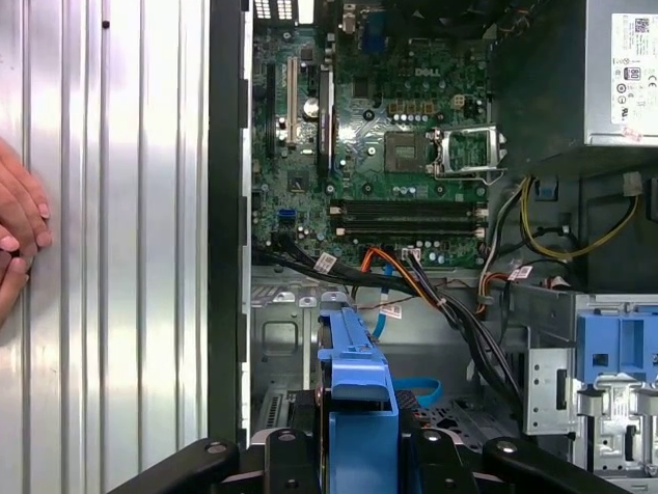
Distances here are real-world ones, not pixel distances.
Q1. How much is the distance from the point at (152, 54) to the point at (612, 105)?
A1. 17.0 inches

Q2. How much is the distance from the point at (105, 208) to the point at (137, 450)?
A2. 10.3 inches

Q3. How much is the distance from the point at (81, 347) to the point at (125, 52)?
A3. 12.5 inches

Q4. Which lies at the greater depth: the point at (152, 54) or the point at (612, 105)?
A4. the point at (152, 54)

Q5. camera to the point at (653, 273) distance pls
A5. 13.7 inches

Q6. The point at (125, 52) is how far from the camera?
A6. 17.2 inches

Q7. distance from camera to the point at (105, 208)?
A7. 17.0 inches

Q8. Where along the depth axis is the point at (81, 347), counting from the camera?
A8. 17.0 inches

